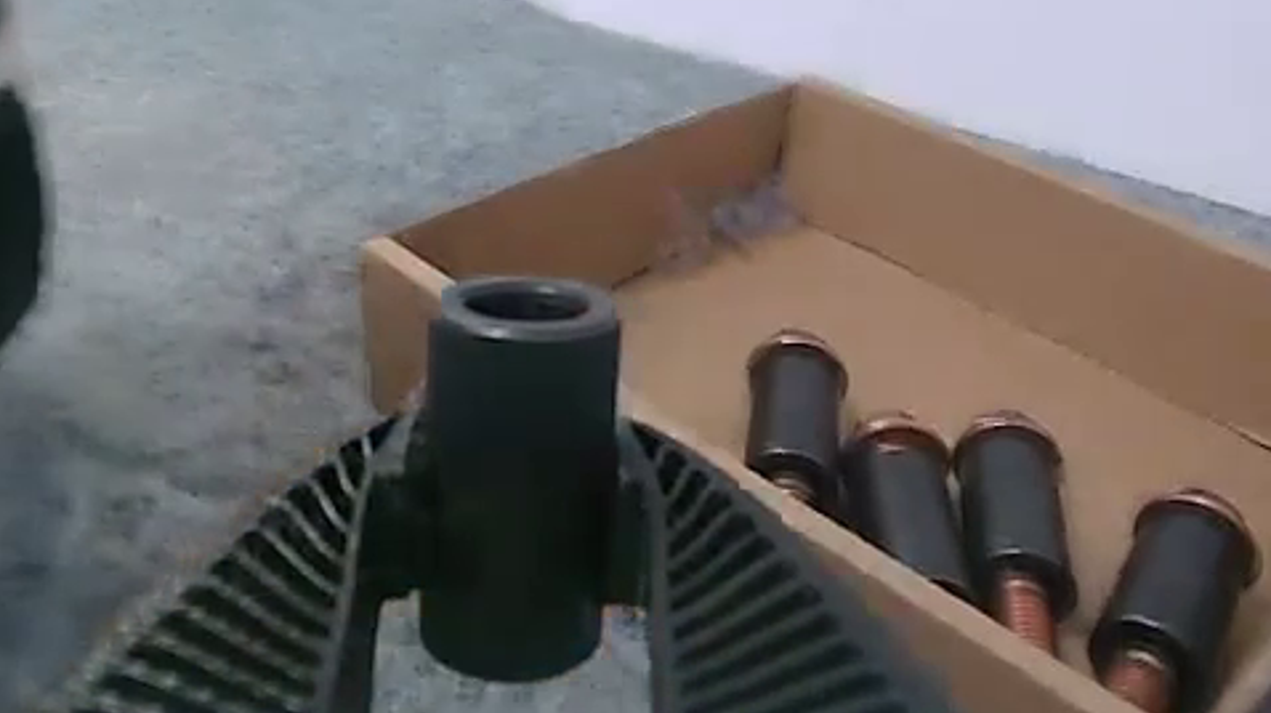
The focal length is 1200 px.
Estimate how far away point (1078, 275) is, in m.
0.307
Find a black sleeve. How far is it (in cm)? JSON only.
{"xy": [519, 434], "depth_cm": 11.3}
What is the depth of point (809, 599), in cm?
9.3
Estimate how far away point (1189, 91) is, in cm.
42.4
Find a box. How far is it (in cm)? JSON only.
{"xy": [570, 222], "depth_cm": 31.1}
